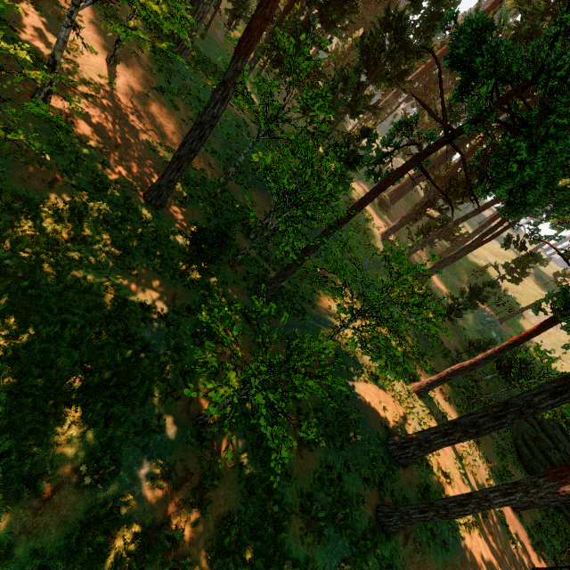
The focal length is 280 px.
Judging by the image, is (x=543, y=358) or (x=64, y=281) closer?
(x=64, y=281)

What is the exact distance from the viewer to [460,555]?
1211cm

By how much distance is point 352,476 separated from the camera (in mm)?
11516

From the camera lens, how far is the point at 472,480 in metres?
15.9

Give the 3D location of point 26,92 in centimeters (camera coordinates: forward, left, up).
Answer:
(1164, 1057, 788)

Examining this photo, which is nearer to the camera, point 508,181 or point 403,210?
point 508,181

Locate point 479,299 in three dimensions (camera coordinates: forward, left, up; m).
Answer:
(30.72, -20.98, -1.58)

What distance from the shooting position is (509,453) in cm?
2181

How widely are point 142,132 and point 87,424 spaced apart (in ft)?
51.7

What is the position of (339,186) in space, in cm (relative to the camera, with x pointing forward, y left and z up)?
(1298, -250, 448)

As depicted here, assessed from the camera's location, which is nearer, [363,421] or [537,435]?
[363,421]

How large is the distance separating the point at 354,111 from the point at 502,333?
32.7 meters

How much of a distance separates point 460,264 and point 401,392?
40.8 metres

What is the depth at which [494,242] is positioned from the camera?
218 feet

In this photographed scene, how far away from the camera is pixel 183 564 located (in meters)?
6.73

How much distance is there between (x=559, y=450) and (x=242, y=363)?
2909cm

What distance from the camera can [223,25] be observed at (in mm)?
43375

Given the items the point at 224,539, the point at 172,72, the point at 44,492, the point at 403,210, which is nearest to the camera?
the point at 44,492

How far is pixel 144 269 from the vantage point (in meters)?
11.2

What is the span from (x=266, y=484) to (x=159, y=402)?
14.3 feet

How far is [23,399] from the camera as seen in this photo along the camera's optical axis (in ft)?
21.7

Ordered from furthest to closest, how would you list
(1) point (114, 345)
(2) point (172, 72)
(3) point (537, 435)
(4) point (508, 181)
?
1. (3) point (537, 435)
2. (2) point (172, 72)
3. (4) point (508, 181)
4. (1) point (114, 345)

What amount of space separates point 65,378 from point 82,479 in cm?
249
